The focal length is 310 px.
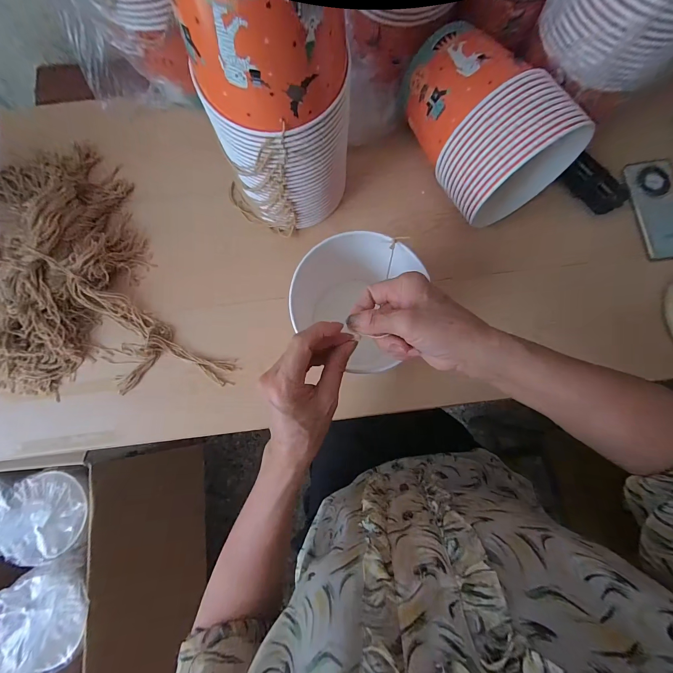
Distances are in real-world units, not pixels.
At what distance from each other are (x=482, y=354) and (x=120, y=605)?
812 millimetres

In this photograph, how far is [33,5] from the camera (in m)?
0.490

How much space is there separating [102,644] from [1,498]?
34.6cm

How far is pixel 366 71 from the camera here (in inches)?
18.22

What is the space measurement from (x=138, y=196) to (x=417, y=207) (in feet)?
1.498

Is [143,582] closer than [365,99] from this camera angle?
No

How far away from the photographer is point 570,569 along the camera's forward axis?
0.734 ft

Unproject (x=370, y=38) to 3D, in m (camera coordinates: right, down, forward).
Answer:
(0.047, -0.412, 0.435)

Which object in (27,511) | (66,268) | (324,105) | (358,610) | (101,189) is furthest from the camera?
(27,511)

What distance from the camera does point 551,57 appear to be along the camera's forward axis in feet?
1.281

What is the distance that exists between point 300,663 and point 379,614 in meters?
0.065

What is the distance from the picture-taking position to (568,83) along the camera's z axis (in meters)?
0.387

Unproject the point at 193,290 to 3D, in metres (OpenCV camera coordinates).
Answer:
(-0.246, -0.079, 0.540)

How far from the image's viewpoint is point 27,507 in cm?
60.0

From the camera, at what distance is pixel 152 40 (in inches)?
16.43

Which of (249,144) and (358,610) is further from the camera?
(249,144)

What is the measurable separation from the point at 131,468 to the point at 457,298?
74.3cm

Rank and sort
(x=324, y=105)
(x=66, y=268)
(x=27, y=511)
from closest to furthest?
1. (x=324, y=105)
2. (x=66, y=268)
3. (x=27, y=511)

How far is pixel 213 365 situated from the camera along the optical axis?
0.475 metres

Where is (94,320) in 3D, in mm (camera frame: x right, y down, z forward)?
(-374, -25, 485)

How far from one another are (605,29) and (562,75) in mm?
53

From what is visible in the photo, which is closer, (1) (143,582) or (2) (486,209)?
(2) (486,209)

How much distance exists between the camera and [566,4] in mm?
356
